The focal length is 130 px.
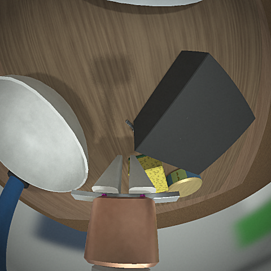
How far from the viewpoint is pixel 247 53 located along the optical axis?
4.35 inches

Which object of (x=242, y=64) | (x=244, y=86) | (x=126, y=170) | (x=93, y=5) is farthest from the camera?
(x=126, y=170)

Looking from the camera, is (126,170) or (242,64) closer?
(242,64)

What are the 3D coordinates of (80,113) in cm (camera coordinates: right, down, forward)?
(-7.8, -3.1, 17.0)

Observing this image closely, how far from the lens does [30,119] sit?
0.537ft

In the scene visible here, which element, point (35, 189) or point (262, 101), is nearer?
point (262, 101)

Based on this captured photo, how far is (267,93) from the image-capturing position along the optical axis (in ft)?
0.484

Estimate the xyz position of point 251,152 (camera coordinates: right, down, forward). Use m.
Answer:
(0.321, 0.045, 0.247)

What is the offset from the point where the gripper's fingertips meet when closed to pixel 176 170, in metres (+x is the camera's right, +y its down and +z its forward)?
(0.096, 0.045, 0.096)

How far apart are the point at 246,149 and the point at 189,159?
0.241 m

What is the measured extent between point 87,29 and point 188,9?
121mm

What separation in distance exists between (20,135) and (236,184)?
2.162 ft

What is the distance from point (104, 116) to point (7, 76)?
0.133 m

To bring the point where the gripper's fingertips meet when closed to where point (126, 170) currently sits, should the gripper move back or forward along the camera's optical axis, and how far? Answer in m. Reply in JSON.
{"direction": "forward", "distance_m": 0.093}

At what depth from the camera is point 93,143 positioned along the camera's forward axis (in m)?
0.205

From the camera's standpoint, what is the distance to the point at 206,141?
128 millimetres

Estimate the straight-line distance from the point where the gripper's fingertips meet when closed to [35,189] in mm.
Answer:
425

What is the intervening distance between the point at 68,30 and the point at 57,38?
1.8cm

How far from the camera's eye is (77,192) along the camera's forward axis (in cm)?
10.8

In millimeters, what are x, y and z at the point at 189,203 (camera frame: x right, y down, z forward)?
(200, 247, 395)

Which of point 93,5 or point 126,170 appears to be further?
point 126,170

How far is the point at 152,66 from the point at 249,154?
348mm

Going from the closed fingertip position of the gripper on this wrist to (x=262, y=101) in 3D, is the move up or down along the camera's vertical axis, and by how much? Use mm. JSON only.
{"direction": "up", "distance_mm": 95}

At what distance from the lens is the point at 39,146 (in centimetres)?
19.1

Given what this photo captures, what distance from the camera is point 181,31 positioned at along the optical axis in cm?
10.7

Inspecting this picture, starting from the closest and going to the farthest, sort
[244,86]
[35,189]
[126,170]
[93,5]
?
[93,5]
[244,86]
[126,170]
[35,189]

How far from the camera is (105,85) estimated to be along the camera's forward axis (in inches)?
5.83
